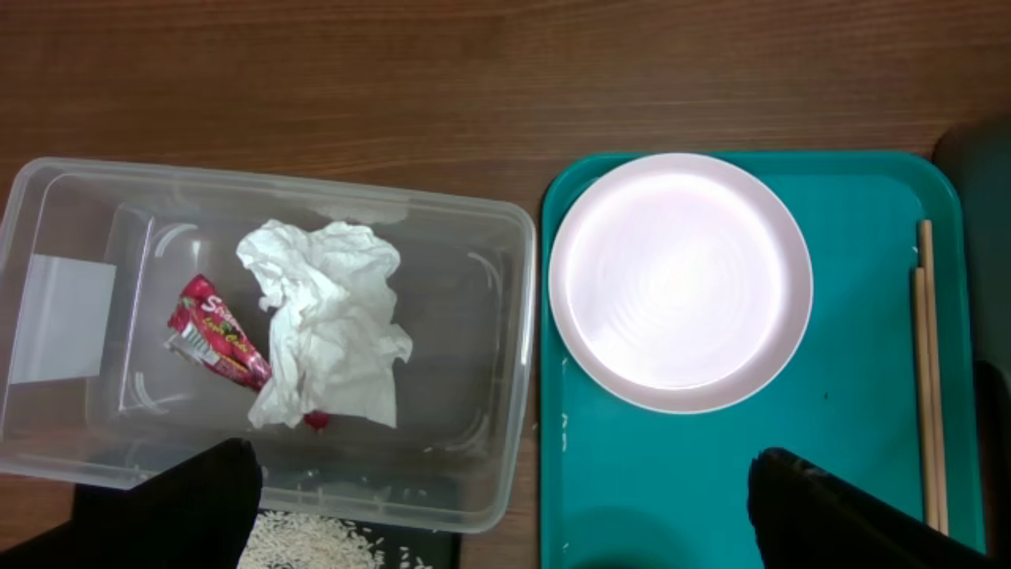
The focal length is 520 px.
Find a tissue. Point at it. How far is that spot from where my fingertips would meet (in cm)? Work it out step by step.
Where the fingertips would meet: pixel (502, 467), depth ≈ 9.5 cm
Tissue: pixel (321, 269), depth ≈ 34.8 cm
Ahead = object depth − fingertip depth = 34.8 − 9.5 = 25.3 cm
Right of the fingertips ≈ -12.5 cm
Down from the fingertips ≈ -4.5 cm
Distance = √(ahead² + right² + down²) = √(25.3² + (-12.5)² + (-4.5)²) = 28.6 cm
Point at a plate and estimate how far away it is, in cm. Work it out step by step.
Pixel: (683, 285)
Edges: (587, 190), (773, 376)
Apparent size = √((773 − 587)² + (376 − 190)²) = 263 px
Real size ≈ 18.8 cm
Distance = focal length × real size ÷ apparent size = 520 × 18.8 ÷ 263 = 37.2 cm
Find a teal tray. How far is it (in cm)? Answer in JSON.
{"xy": [643, 481], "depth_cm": 37.2}
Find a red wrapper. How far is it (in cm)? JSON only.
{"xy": [209, 340], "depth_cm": 35.2}
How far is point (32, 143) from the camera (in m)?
0.420
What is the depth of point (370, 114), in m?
0.411
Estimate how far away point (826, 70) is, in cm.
40.0
